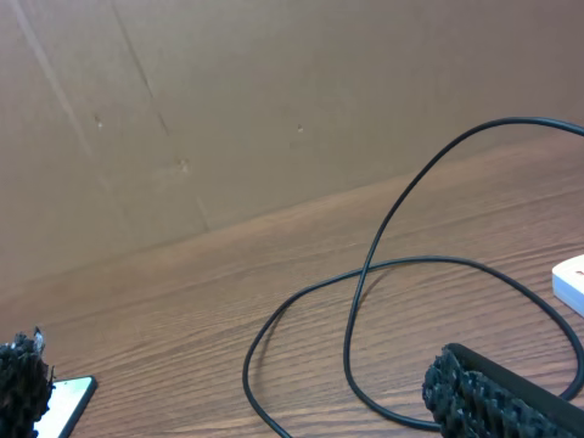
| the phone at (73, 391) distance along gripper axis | 219 millimeters |
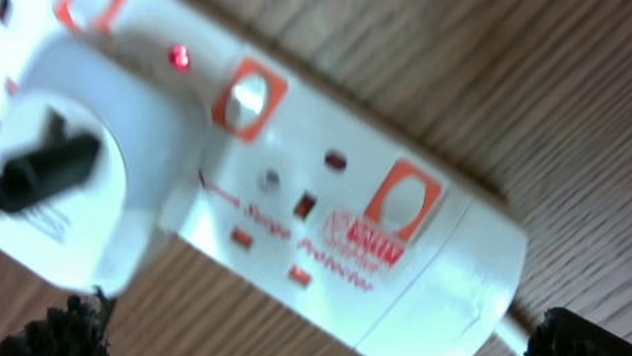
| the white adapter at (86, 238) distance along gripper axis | 21 millimeters |
